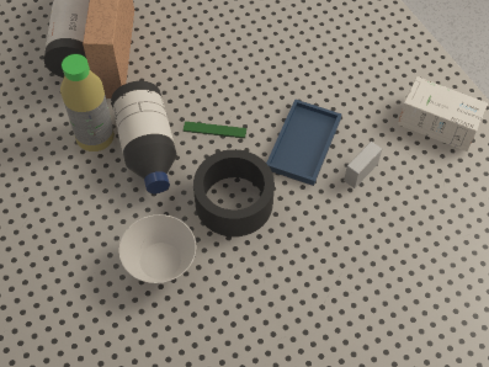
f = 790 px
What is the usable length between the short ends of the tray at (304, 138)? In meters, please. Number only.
0.106
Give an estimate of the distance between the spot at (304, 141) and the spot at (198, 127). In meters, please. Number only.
0.144
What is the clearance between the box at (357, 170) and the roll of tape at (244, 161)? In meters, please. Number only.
0.098
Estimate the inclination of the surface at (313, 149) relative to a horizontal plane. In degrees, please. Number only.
1
